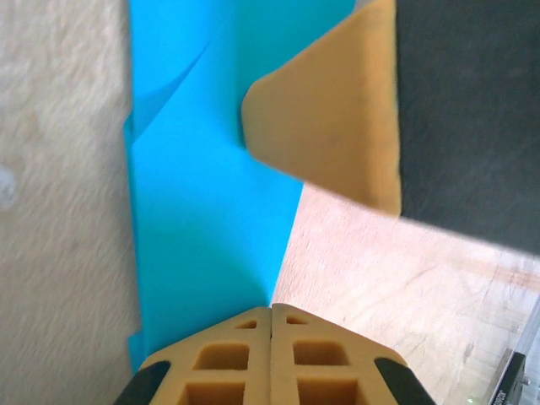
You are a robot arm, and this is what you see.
Give me the depth of the spot at (223, 219).
Answer:
8 cm
distance camera the spot at (463, 341)
Answer:
24 cm
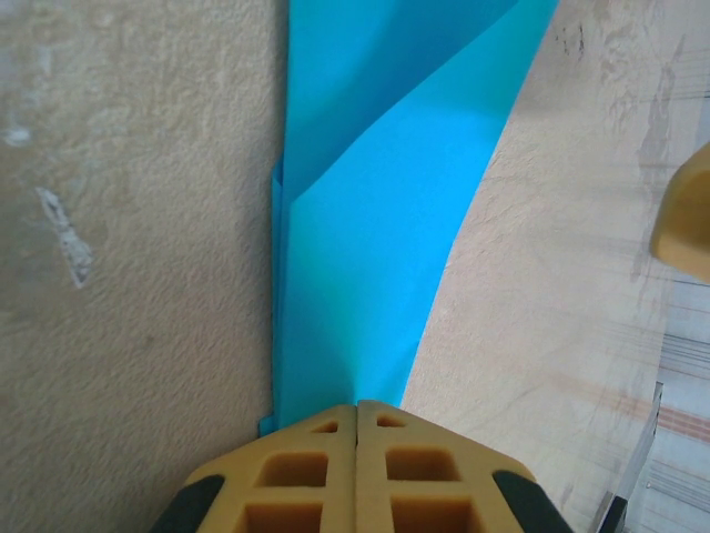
Give me the depth of the spot at (682, 47).
Answer:
30 cm
distance camera the spot at (156, 413)
Answer:
6 cm
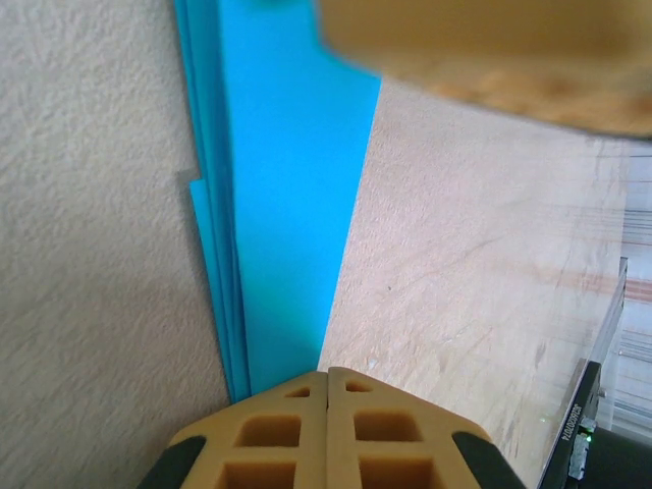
Give me the depth of the spot at (340, 70).
Answer:
8 cm
distance camera the spot at (242, 413)
Answer:
7 cm
